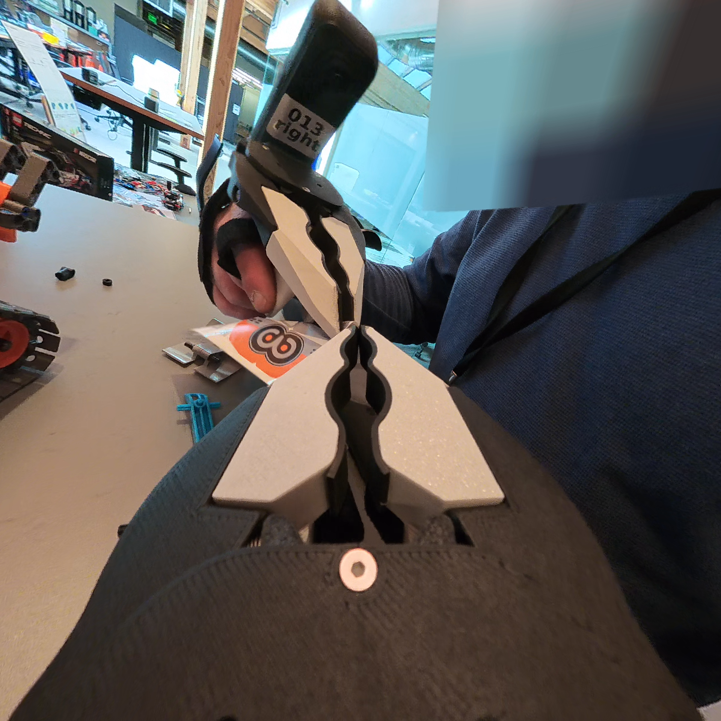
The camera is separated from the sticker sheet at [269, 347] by 14.3 centimeters.
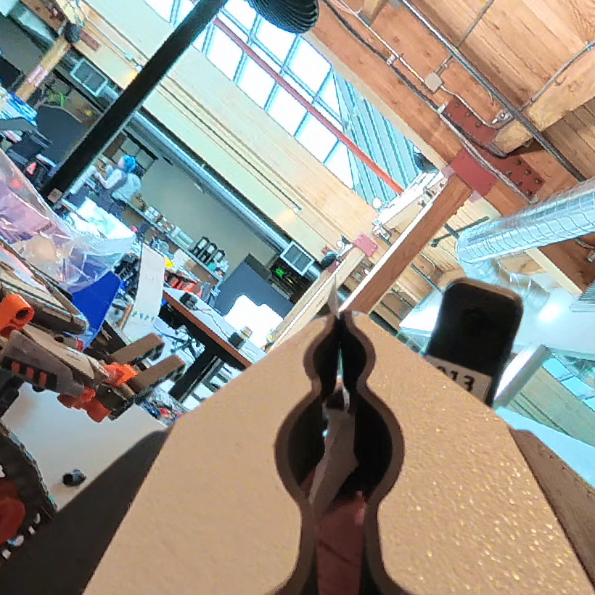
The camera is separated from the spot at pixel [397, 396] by 10.1 centimeters.
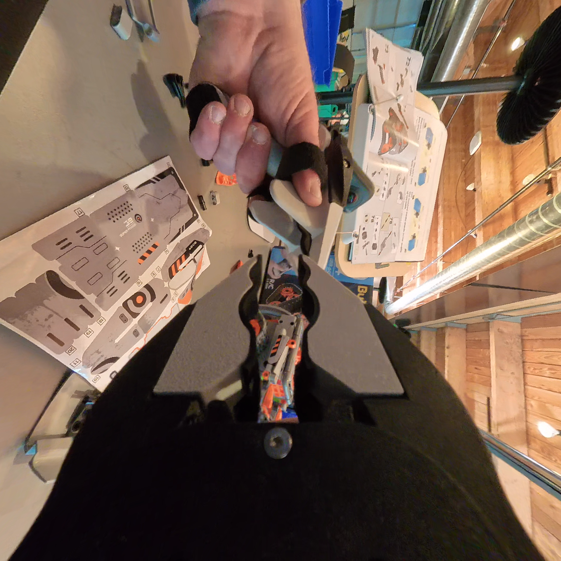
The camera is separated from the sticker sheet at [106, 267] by 15.7 centimeters.
